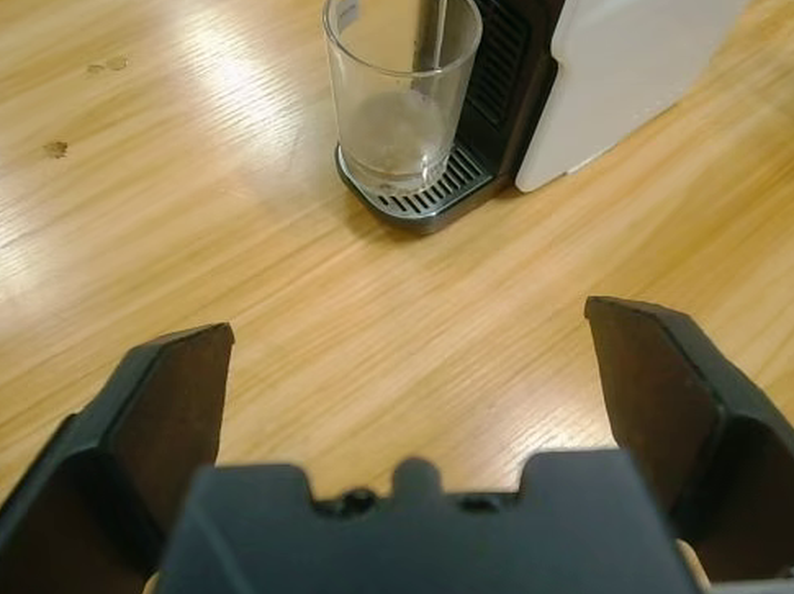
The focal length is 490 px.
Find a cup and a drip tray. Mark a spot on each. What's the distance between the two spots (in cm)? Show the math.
Cup: pixel (400, 54), depth ≈ 27.7 cm
Drip tray: pixel (433, 207), depth ≈ 28.7 cm
Offset in the image plane ≈ 8.6 cm
Depth offset = 28.7 - 27.7 = 1.0 cm
Straight-line distance = √(offset in the image plane² + depth offset²) = √(8.6² + 1.0²) = 8.7 cm
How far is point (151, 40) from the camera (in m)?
0.349
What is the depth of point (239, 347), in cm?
27.4
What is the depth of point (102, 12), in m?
0.356
